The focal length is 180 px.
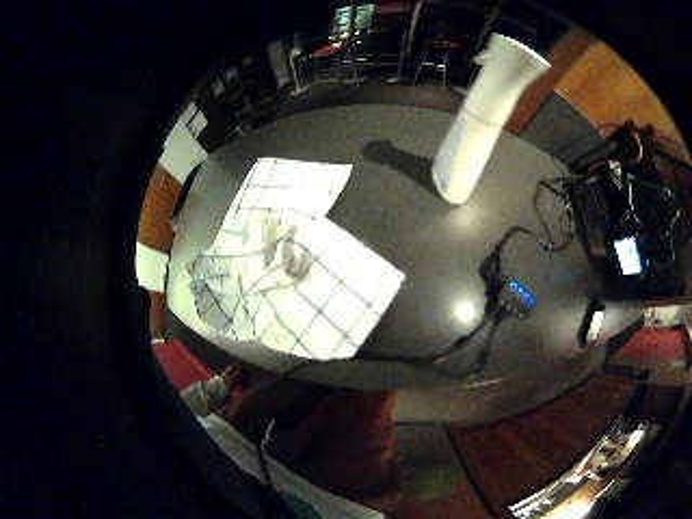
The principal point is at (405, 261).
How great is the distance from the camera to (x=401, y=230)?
0.298 meters

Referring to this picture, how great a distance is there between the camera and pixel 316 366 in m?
0.236

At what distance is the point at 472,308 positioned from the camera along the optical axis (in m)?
0.284

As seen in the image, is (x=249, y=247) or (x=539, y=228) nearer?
(x=249, y=247)

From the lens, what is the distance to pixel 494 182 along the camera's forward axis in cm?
34.0

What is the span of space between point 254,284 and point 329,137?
36.0 cm

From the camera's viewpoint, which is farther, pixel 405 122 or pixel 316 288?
pixel 405 122

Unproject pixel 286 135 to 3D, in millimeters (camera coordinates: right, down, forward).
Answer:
(-322, -343, 323)

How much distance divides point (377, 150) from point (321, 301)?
0.320 metres

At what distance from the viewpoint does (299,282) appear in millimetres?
252

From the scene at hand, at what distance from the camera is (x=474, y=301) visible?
28.7cm

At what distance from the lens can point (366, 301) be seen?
260mm

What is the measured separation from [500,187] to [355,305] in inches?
15.03

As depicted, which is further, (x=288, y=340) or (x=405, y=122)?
(x=405, y=122)

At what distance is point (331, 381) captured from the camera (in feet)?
0.779

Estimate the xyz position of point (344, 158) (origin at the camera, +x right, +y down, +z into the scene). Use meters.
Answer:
(-0.128, -0.216, 0.319)

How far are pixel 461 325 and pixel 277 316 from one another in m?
0.309

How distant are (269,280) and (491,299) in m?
0.390

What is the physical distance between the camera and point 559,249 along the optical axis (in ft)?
1.076

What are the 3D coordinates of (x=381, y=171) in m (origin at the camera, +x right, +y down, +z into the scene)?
(-0.047, -0.177, 0.319)
